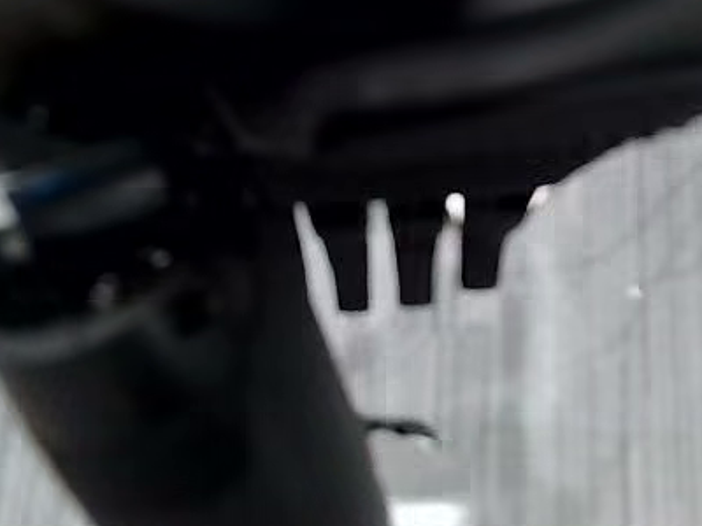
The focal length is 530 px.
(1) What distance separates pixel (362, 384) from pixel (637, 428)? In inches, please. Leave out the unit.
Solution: 13.5
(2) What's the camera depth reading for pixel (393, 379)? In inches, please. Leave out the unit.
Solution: 25.0
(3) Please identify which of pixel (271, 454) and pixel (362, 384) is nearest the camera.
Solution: pixel (271, 454)
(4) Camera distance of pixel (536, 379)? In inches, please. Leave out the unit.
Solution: 24.7
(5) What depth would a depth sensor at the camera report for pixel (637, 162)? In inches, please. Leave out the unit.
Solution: 27.0
